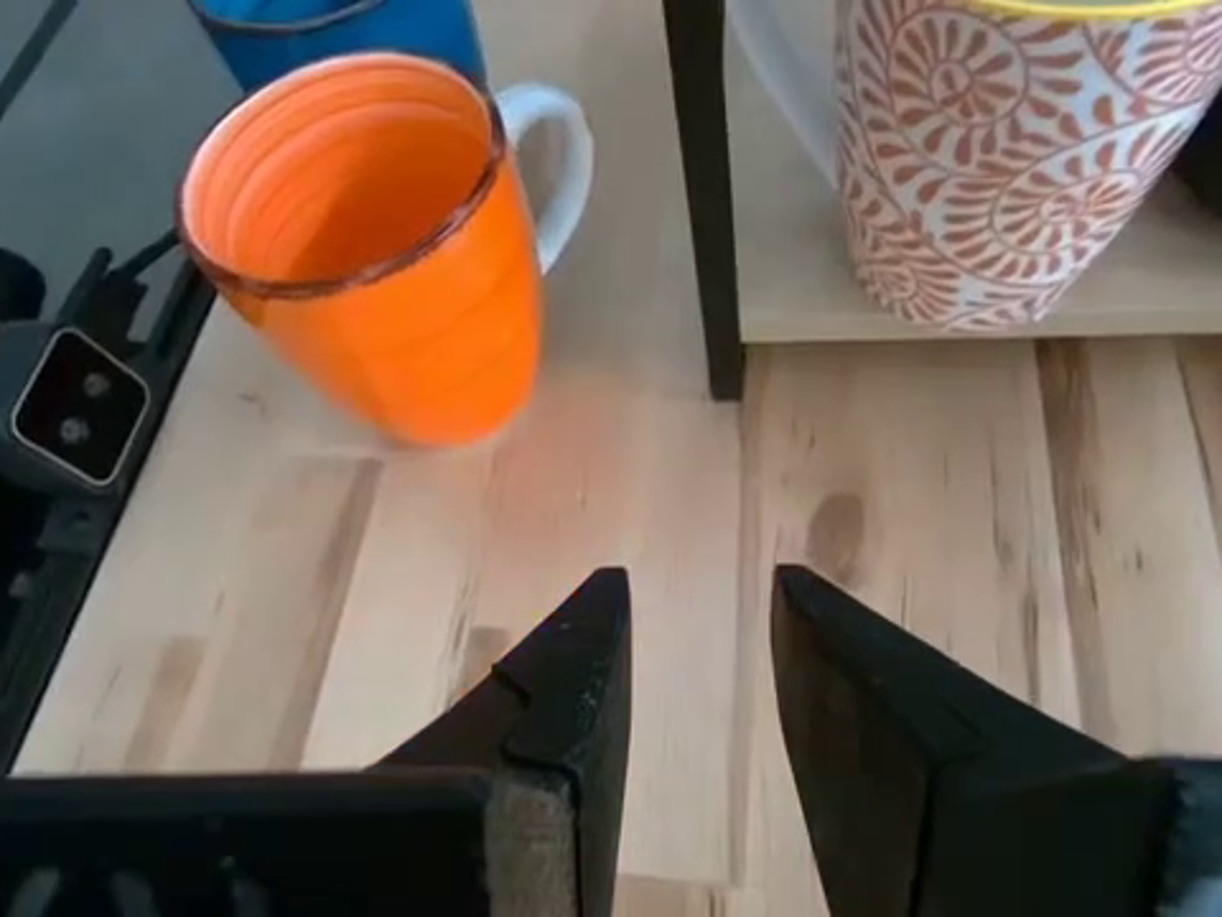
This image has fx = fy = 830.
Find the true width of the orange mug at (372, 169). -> around 9.9 cm
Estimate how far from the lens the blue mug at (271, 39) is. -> around 25.3 cm
